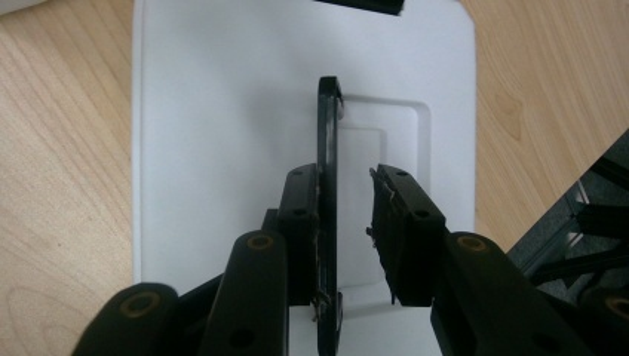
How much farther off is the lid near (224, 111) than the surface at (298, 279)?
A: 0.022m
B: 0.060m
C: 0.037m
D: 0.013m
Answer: B
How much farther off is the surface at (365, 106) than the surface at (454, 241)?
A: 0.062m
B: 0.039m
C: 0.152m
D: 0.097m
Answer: D
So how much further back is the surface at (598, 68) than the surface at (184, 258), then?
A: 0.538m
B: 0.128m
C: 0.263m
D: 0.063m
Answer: B
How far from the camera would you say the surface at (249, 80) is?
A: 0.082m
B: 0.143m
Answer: B
